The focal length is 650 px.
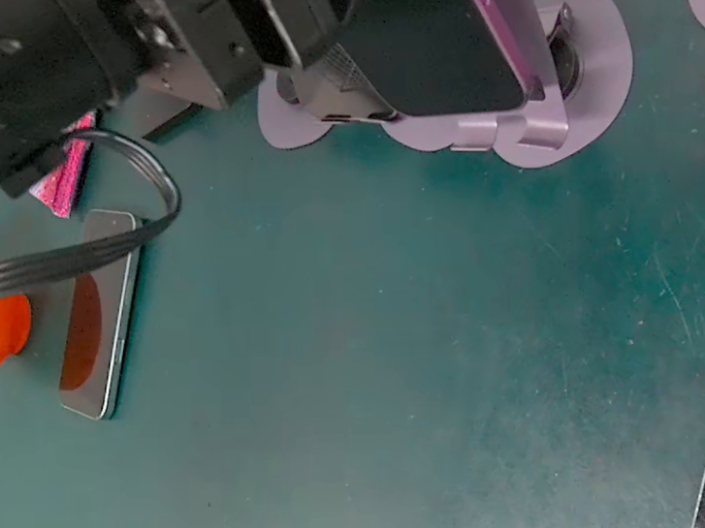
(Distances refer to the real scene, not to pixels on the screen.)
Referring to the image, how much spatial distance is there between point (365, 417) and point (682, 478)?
179 millimetres

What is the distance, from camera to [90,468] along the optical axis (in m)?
0.55

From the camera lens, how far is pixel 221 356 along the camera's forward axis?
18.30 inches

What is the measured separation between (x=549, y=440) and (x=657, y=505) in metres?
0.06

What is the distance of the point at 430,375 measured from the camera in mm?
346

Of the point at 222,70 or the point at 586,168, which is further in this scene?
the point at 586,168

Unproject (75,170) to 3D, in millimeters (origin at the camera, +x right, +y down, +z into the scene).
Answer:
(-217, -65, 617)

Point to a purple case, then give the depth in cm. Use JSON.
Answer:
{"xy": [445, 33], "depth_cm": 23.3}

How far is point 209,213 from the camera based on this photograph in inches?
19.75

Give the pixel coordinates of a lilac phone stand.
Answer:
(557, 94)

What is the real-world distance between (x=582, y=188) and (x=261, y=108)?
24.9 cm

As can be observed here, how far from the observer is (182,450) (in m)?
0.47

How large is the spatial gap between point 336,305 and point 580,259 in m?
0.16

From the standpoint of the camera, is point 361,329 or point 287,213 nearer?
point 361,329

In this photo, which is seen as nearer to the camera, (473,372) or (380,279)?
(473,372)

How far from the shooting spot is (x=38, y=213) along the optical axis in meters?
0.67

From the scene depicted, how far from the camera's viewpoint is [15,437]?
632 millimetres

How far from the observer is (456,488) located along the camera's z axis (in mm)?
319

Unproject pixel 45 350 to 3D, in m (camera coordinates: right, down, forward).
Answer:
(-0.252, 0.074, 0.623)
